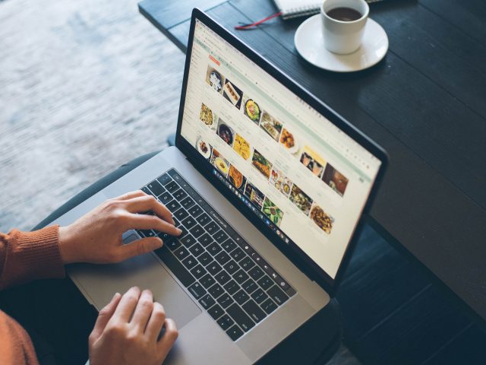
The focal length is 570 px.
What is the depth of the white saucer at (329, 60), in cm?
115.9
